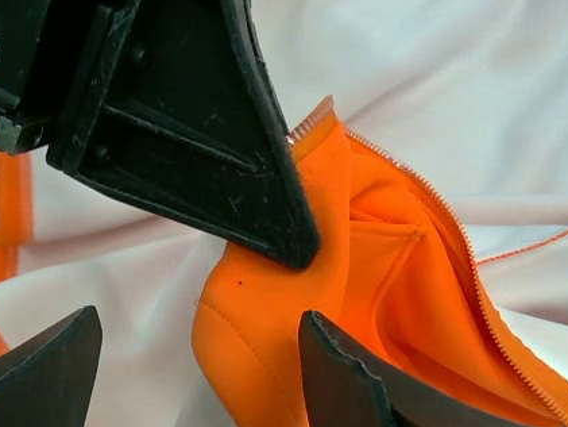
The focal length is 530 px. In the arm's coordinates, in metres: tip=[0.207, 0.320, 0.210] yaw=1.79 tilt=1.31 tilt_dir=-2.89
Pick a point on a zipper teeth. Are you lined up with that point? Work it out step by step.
Zipper teeth: at (545, 399)
Where the gripper would land if it went straight down: (211, 351)
Offset right in the picture ≈ 0.147 m
Offset up in the picture ≈ -0.002 m
Picture right, in the arm's axes = (cos(yaw), sin(yaw)) = (cos(1.79), sin(1.79)) = (-0.217, 0.976)
Picture up, in the arm's axes = (-sin(yaw), cos(yaw)) = (-0.976, -0.217)
Move = offset right × picture right + offset up × picture up = 0.147 × (-0.217, 0.976) + (-0.002) × (-0.976, -0.217) = (-0.030, 0.144) m
Target = tip + move = (0.207, 0.320) + (-0.030, 0.144) = (0.177, 0.464) m
Distance to move = √((-0.030)² + 0.144²) = 0.147 m
Lined up (within 0.02 m)? 0.147 ≥ 0.02, so no
